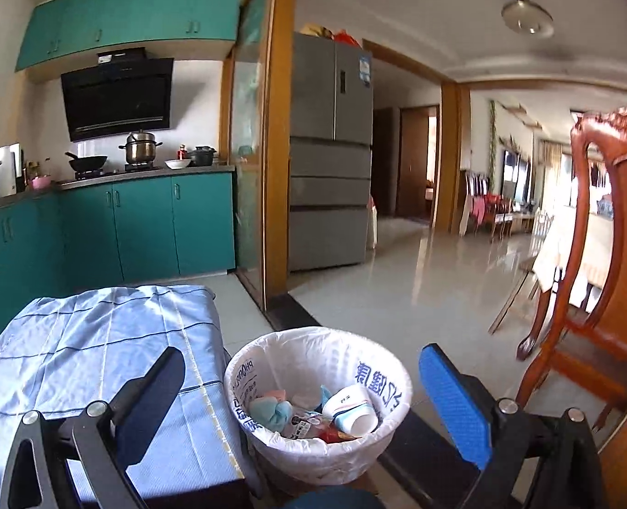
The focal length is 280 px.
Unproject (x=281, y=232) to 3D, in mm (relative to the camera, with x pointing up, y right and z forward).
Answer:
(126, -179, 1596)

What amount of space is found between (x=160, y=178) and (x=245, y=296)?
37.24 inches

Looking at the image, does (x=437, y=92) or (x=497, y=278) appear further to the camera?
(x=437, y=92)

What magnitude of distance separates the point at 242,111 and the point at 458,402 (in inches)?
74.26

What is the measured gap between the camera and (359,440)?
272 millimetres

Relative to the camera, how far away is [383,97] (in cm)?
426.3

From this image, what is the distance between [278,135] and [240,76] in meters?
0.718

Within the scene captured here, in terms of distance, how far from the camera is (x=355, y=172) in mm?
2063

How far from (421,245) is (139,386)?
3285 millimetres

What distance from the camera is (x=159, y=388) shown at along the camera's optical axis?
82 millimetres

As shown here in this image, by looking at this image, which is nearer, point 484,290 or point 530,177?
point 484,290

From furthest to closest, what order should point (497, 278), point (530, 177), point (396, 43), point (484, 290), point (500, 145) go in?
1. point (530, 177)
2. point (500, 145)
3. point (396, 43)
4. point (497, 278)
5. point (484, 290)

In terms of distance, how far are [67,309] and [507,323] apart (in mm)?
2042

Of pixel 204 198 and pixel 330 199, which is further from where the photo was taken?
pixel 330 199

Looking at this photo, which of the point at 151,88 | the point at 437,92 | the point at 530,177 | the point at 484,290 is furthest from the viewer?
the point at 530,177

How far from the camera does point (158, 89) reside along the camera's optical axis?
158.4 cm

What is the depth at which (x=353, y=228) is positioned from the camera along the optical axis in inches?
86.64

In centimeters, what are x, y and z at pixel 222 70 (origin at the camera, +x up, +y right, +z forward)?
(159.9, -76.5, 197.8)

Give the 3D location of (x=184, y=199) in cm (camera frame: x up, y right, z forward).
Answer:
(37.1, -84.2, 170.5)

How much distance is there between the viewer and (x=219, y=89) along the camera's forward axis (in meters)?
2.020

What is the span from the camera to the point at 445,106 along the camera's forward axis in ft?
11.755

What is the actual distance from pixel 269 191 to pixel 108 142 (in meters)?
1.507

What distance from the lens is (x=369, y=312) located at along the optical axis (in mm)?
1599
